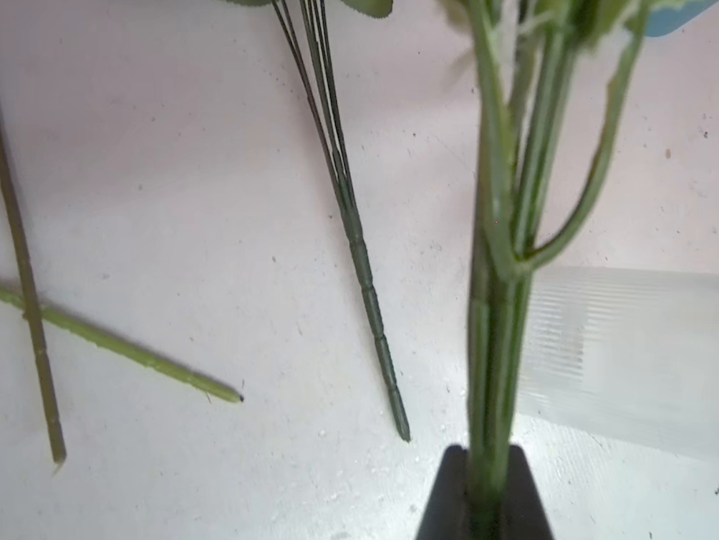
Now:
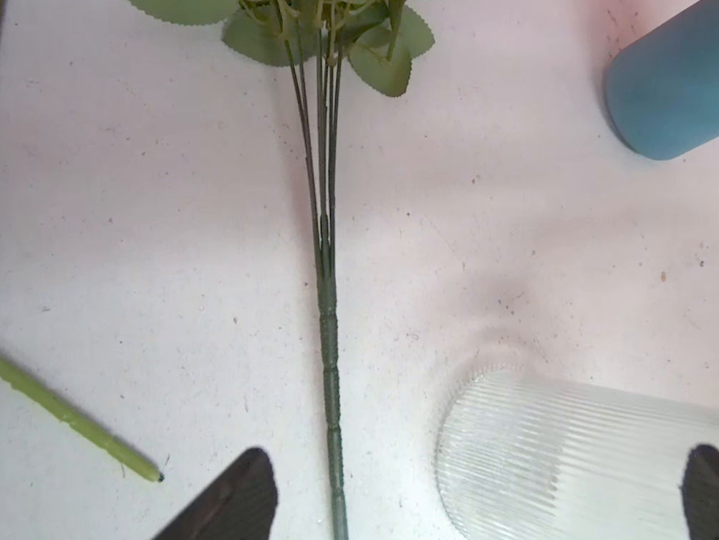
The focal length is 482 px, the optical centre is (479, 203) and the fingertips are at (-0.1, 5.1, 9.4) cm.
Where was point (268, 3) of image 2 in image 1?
out of view
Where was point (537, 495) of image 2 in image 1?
[565, 367]
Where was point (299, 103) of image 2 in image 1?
[289, 41]
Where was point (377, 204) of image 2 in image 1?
[382, 129]
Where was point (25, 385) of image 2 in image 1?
[108, 342]
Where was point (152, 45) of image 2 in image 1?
[134, 7]
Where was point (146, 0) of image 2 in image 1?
out of view
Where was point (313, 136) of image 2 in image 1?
[310, 73]
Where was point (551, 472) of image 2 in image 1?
[576, 347]
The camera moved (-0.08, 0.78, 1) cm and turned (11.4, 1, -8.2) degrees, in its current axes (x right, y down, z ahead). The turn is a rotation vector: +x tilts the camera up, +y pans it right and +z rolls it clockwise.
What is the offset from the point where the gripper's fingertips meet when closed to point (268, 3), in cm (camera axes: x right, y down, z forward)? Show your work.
Same point in image 1: out of view, so can't triangulate
Estimated depth: about 24.7 cm
Right of the camera: about -10.8 cm
Down from the camera: about -9.6 cm
From the fingertips = (right, down, depth) - fingertips = (-10.8, -9.6, 24.7) - (-0.1, 5.1, 9.4) = (-10.7, -14.7, 15.3) cm
If I closed now, would that point be between the fingertips? no
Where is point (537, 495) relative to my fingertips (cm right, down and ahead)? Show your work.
Same point in image 1: (565, 367)
Lens distortion: small
With the camera's turn undone = (565, 367) rotated by (-11.4, -1, 8.2) degrees = (530, 494)
Shift in x = 530 - 537 = -7 px, too small to triangulate
Estimated depth: about 20.7 cm
Right of the camera: about 2.5 cm
Down from the camera: about 11.7 cm
From the fingertips = (right, down, depth) - fingertips = (2.5, 11.7, 20.7) - (-0.1, 5.1, 9.4) = (2.6, 6.6, 11.3) cm
If I closed now, would that point be between the fingertips? no
